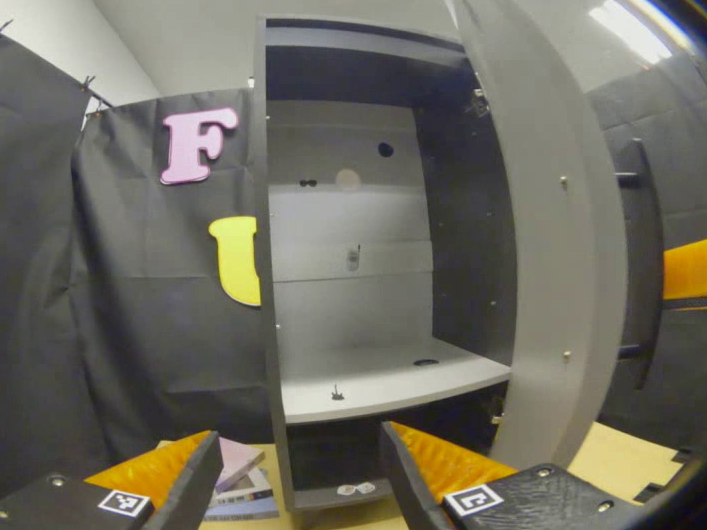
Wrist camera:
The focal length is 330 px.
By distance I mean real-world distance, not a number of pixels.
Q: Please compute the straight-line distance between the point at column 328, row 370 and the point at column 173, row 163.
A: 95.5cm
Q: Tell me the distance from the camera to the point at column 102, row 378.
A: 76.0cm
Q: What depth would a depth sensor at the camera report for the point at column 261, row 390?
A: 92.8cm
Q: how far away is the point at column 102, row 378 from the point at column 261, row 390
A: 55.8cm
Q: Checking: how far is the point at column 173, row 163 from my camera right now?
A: 95.7cm
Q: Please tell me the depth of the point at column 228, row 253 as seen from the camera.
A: 96.2cm
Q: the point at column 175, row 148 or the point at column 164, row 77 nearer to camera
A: the point at column 175, row 148
